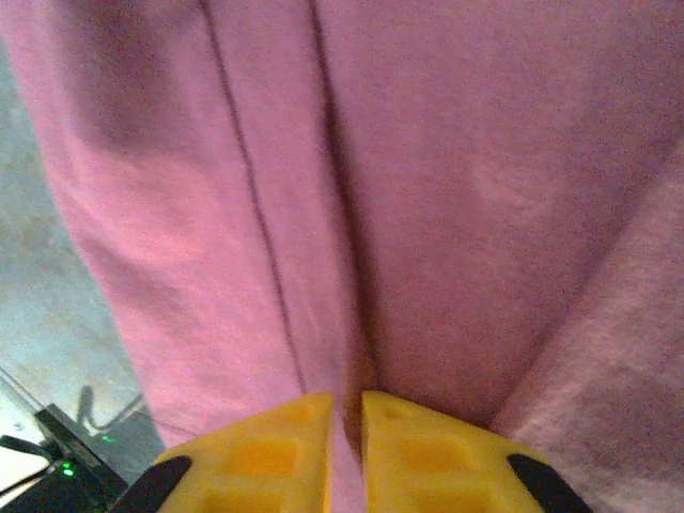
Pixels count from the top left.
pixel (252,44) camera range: 7.1 cm
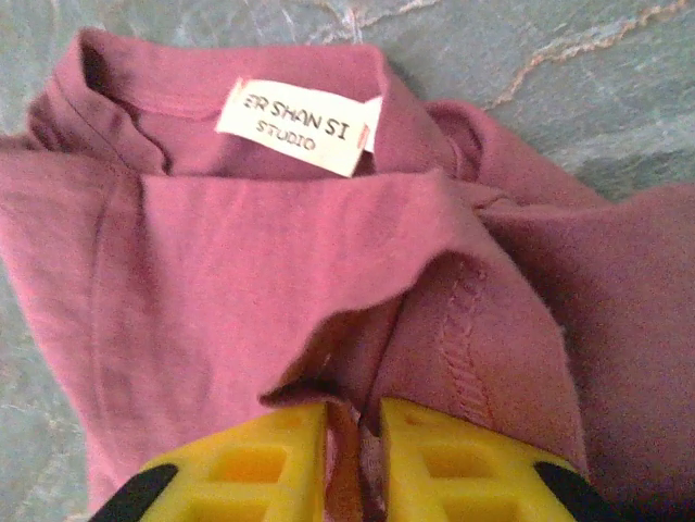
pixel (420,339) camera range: 8.1 cm
